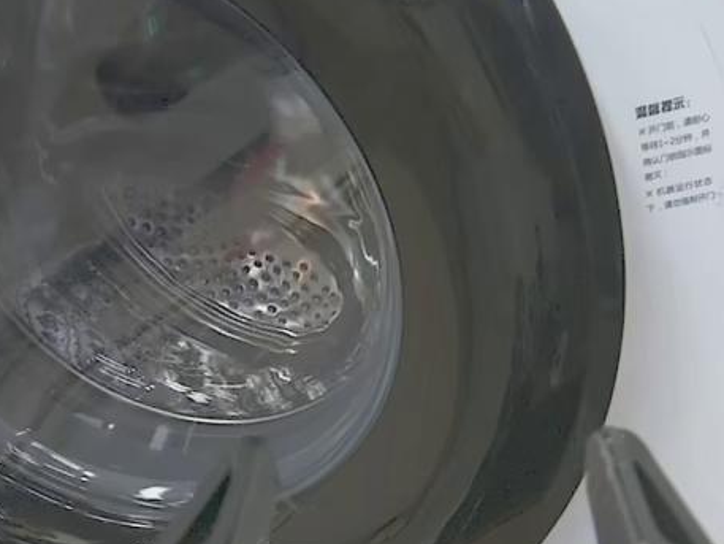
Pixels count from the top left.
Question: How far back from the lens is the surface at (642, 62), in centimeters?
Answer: 29.2 centimeters

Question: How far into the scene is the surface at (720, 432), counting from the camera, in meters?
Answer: 0.357 meters

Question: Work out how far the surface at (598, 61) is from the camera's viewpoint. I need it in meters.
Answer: 0.294 meters

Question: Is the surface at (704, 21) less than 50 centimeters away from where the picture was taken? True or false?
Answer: true

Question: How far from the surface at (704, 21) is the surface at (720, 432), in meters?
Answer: 0.189 meters

